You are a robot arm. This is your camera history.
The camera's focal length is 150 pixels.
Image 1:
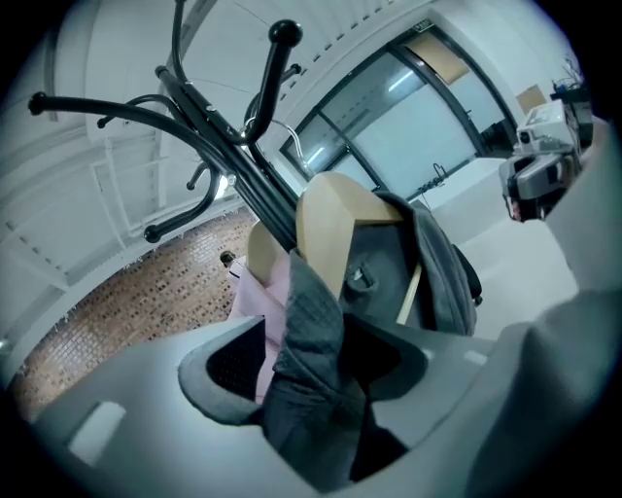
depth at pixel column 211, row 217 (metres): 2.46
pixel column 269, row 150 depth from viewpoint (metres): 2.28
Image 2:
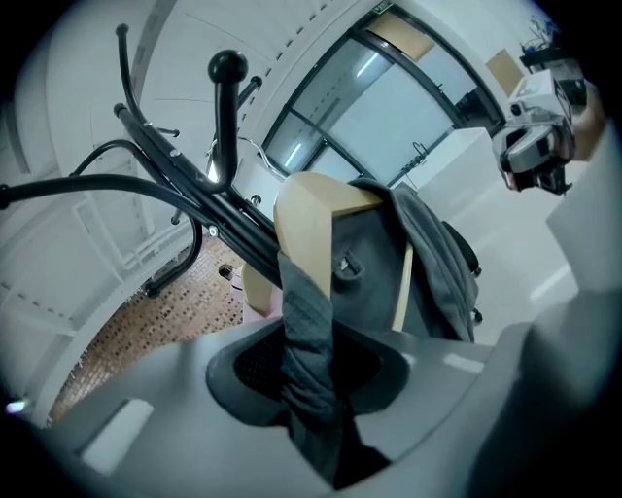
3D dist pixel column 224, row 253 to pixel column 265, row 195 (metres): 1.30
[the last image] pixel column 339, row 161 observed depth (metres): 2.13
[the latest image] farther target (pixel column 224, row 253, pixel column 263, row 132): pixel column 224, row 253
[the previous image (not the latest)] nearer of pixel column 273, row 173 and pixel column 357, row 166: pixel column 273, row 173
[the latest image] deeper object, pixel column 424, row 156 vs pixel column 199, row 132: pixel column 424, row 156
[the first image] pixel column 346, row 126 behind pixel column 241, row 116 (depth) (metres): 0.43
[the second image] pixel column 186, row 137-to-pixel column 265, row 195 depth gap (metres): 1.37
